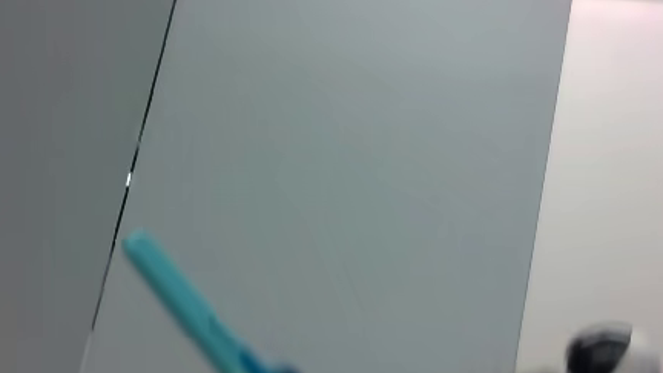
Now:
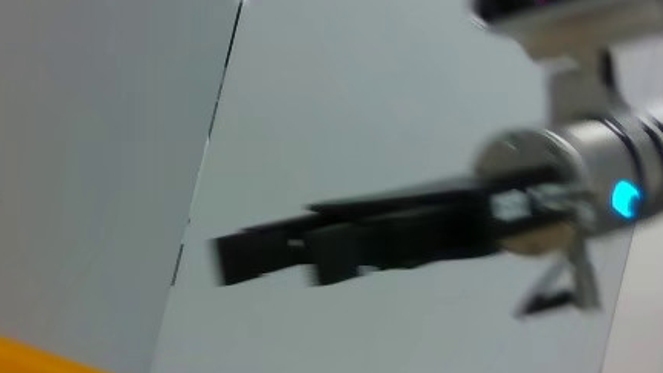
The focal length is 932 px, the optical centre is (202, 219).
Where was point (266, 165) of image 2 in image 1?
out of view
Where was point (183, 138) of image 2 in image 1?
[60, 356]
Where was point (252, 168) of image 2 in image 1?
out of view
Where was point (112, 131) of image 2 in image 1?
out of view
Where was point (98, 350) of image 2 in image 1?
out of view
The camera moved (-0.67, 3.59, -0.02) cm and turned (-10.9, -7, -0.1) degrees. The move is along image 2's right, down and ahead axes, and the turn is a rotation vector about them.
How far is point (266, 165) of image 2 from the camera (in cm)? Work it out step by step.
Match in image 1: out of view, so can't triangulate
Estimated depth ~ 91.4 cm
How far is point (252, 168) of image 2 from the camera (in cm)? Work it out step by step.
Match in image 1: out of view, so can't triangulate
Estimated depth ~ 91.9 cm
